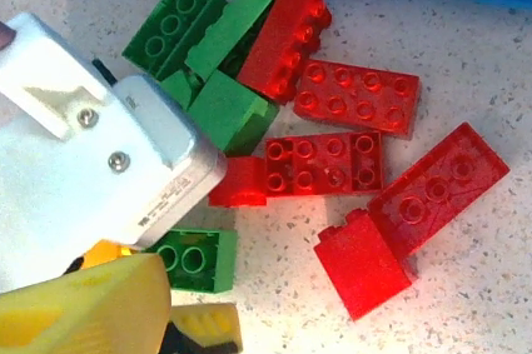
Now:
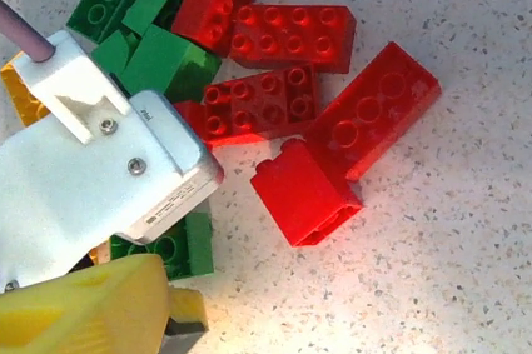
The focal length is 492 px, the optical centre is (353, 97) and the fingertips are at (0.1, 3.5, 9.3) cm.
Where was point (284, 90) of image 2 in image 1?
[350, 156]
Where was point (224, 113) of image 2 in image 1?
[283, 168]
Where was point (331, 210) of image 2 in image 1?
[391, 286]
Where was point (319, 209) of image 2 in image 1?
[381, 284]
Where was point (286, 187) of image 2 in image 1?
[348, 257]
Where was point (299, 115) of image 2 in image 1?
[365, 184]
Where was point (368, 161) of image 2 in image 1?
[428, 236]
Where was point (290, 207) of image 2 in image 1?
[351, 279]
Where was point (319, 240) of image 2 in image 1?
[373, 308]
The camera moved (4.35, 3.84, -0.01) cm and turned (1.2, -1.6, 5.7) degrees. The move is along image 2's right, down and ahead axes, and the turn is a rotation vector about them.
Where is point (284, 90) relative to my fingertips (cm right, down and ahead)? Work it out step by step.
Same point in image 1: (350, 156)
Lens distortion: small
Corrected for the turn = (350, 156) rotated by (-1.2, 1.6, -5.7) degrees = (370, 166)
Disparity in x = 370 − 284 = 86 px
Pixels from centre = 370 − 353 = 17 px
Depth = (focal length × move right − pixels from centre × move ahead) / disparity = (492 × 4.35 − 17 × (-0.01)) / 86 = (2140.2 − (-0.17)) / 86 = 2140.37 / 86 = 24.9 cm
Right of the camera = (x − centre x) × depth / focal length = (284 − 353) × 24.9 / 492 = -3.5 cm
Down from the camera = (y − centre y) × depth / focal length = (90 − 97) × 24.9 / 492 = -0.4 cm
From the fingertips = (right, down, depth) − fingertips = (-3.5, -0.4, 24.9) − (0.1, 3.5, 9.3) = (-3.6, -3.9, 15.6) cm
If I closed now, would that point be between the fingertips? no
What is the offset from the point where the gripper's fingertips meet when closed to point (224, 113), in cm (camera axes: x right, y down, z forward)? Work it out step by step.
Same point in image 1: (283, 168)
Lens distortion: small
Corrected for the turn = (283, 168) rotated by (-1.2, 1.6, -5.7) degrees = (305, 184)
Disparity in x = 305 − 224 = 81 px
Pixels from centre = 305 − 353 = -48 px
Depth = (focal length × move right − pixels from centre × move ahead) / disparity = (492 × 4.35 − (-48) × (-0.01)) / 81 = (2140.2 − 0.48) / 81 = 2139.72 / 81 = 26.4 cm
Right of the camera = (x − centre x) × depth / focal length = (224 − 353) × 26.4 / 492 = -6.9 cm
Down from the camera = (y − centre y) × depth / focal length = (113 − 97) × 26.4 / 492 = 0.9 cm
From the fingertips = (right, down, depth) − fingertips = (-6.9, 0.9, 26.4) − (0.1, 3.5, 9.3) = (-7.0, -2.6, 17.1) cm
If I closed now, would that point be between the fingertips? no
